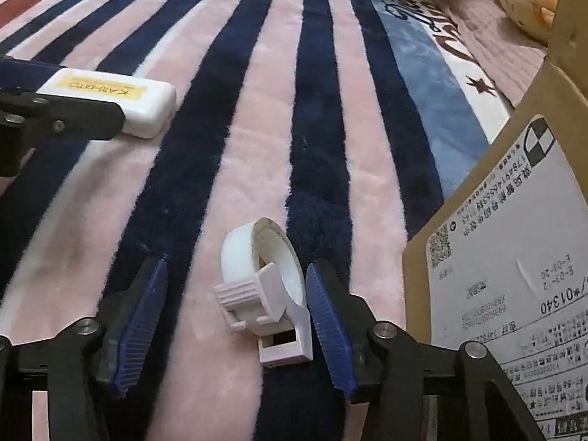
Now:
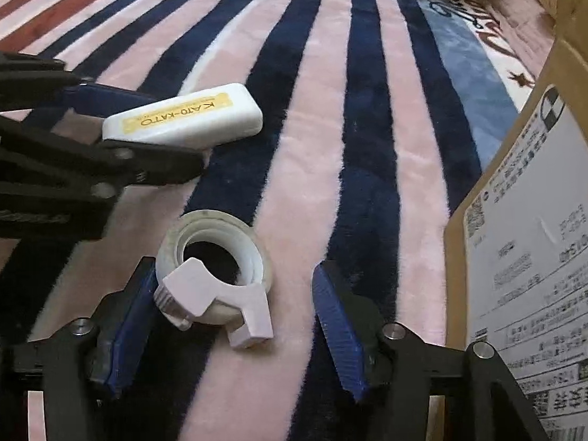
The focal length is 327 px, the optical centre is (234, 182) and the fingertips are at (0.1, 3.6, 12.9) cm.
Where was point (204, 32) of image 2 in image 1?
[145, 37]
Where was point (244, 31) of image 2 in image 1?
[188, 36]
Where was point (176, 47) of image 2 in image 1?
[114, 56]
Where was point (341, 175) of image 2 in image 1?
[289, 203]
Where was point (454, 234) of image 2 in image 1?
[414, 261]
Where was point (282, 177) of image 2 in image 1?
[223, 206]
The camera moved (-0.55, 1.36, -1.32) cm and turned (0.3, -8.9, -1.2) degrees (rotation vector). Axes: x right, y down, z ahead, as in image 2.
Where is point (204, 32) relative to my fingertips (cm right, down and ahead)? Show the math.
Same point in image 1: (145, 37)
Lens distortion: significant, but it mostly cancels in the depth
With the camera's turn undone = (145, 37) rotated by (-0.3, 8.9, 1.2) degrees = (201, 42)
Parallax in y = 42 − 32 = 10 px
Pixels from centre = 42 − 182 = -140 px
Depth = (focal length × move down − pixels from centre × move ahead) ÷ parallax = (327 × 1.36 − (-140) × (-1.32)) ÷ 10 = (444.72 − 184.8) ÷ 10 = 259.92 ÷ 10 = 26.0 cm
Right of the camera ≈ -2.6 cm
Down from the camera ≈ -13.0 cm
Offset = (right, down, depth) − fingertips = (-2.6, -13.0, 26.0) − (0.1, 3.6, 12.9) = (-2.7, -16.6, 13.1) cm
Between the fingers? no
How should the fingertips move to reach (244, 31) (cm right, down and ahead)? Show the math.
Same point in image 1: (188, 36)
Lens distortion: too large to triangulate
Depth by eye ≈ 25.7 cm
Right of the camera ≈ 0.9 cm
Down from the camera ≈ -12.9 cm
Offset = (right, down, depth) − fingertips = (0.9, -12.9, 25.7) − (0.1, 3.6, 12.9) = (0.8, -16.5, 12.8) cm
Between the fingers? no
